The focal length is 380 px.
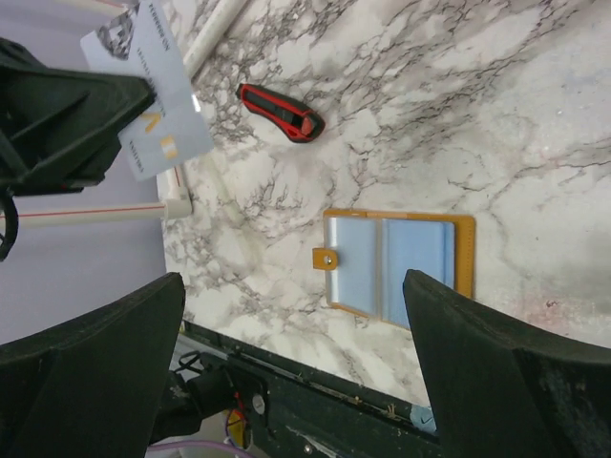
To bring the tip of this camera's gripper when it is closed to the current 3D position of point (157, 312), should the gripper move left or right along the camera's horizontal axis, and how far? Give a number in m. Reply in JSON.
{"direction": "left", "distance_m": 0.043}

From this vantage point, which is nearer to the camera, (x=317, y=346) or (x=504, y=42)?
(x=504, y=42)

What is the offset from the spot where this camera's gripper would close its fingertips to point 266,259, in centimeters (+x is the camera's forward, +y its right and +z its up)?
(34.3, -4.8, -1.7)

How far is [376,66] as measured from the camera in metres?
0.335

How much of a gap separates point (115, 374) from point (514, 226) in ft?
0.849

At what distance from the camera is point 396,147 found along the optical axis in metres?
0.328

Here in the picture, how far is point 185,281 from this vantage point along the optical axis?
2.290 feet

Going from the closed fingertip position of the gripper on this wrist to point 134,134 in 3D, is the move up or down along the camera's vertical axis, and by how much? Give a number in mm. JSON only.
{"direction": "up", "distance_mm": 74}

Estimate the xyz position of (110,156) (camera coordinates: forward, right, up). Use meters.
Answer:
(0.229, -0.122, 0.046)

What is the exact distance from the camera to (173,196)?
62.7 cm

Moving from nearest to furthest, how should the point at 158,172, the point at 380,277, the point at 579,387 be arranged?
the point at 579,387
the point at 158,172
the point at 380,277

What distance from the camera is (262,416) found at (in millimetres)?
529

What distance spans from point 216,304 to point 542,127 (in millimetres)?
516

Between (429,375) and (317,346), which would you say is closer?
(429,375)

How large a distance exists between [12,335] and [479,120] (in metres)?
0.781

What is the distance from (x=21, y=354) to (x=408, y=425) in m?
0.367

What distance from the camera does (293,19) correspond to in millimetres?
410

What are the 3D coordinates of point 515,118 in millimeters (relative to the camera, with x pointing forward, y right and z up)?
(255, 142, 77)

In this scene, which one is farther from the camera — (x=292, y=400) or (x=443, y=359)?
(x=292, y=400)

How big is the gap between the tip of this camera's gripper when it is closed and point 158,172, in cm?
11.3

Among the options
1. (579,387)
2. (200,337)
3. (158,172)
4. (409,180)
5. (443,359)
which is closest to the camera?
(579,387)

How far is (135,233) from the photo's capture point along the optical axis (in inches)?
30.62

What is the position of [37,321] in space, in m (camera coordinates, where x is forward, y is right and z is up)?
(0.665, -0.486, -0.162)

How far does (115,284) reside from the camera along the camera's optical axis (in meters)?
0.752

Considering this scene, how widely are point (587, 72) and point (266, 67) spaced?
0.334 m

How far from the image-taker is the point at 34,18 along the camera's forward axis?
0.679 metres

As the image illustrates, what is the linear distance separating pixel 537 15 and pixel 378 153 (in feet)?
0.491
